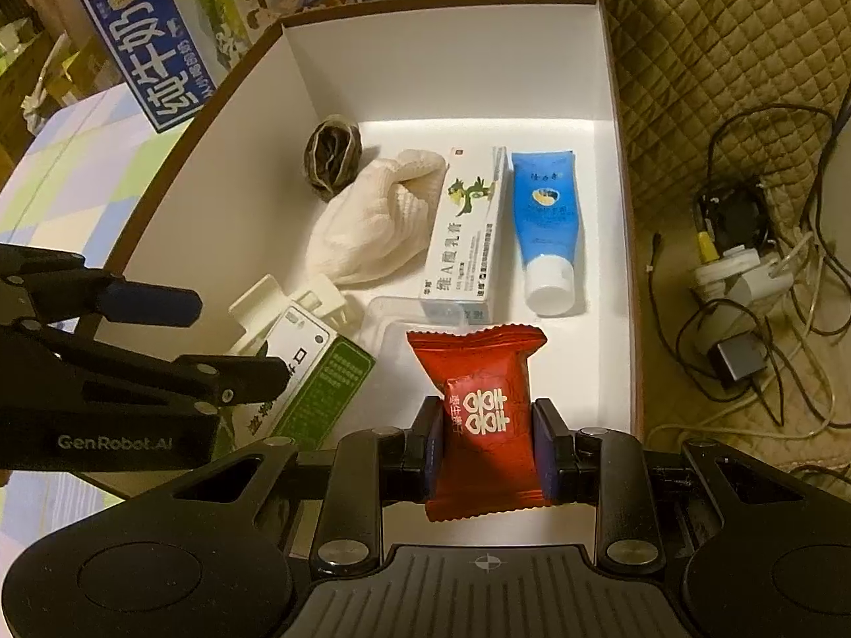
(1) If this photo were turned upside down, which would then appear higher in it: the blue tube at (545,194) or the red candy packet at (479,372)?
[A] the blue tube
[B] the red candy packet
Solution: B
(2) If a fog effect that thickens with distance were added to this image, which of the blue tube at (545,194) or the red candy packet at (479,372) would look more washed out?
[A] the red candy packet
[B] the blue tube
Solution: B
